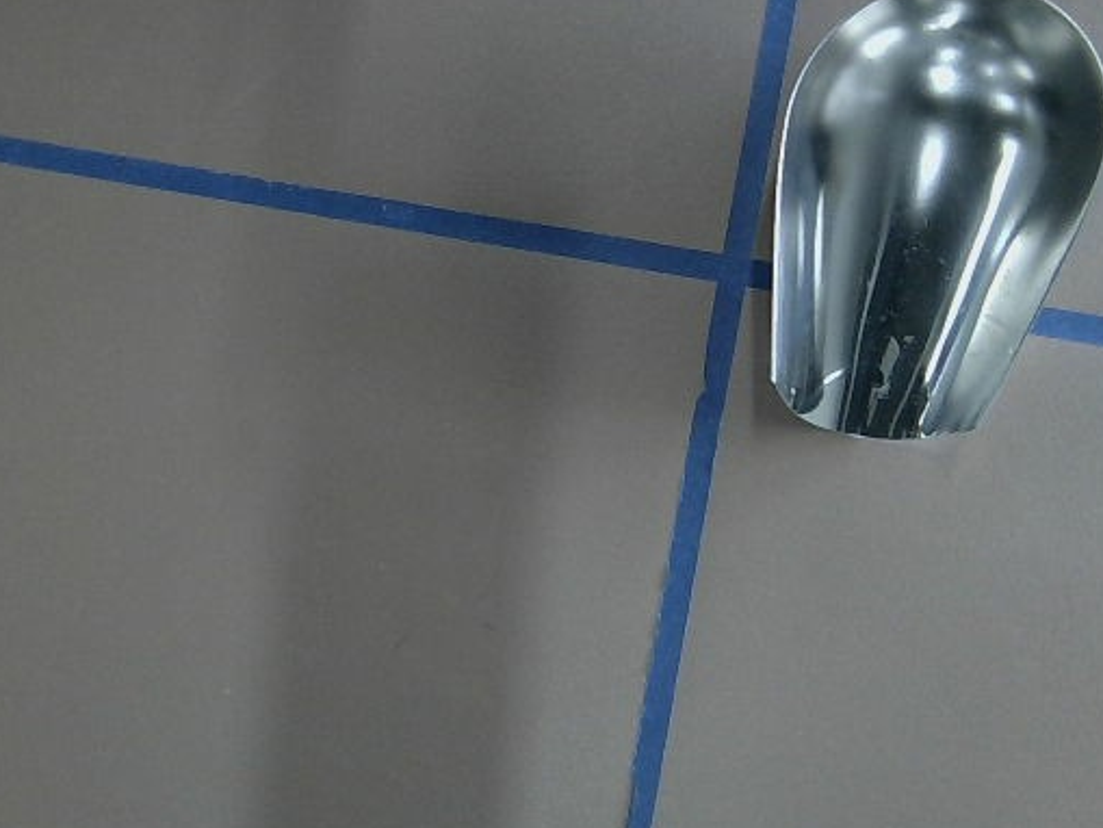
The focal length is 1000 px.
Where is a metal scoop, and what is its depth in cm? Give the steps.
Pixel: (932, 204)
Opposite edges: (800, 71), (1096, 184)
Size in the image = sqrt((1096 - 800)^2 + (184 - 71)^2) = 317 px
Real size: about 9.7 cm
Depth = focal length * real size / size in the image = 1000 * 9.7 / 317 = 30.6 cm
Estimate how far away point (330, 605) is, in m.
0.359
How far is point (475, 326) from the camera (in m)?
0.358
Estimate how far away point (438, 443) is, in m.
0.357
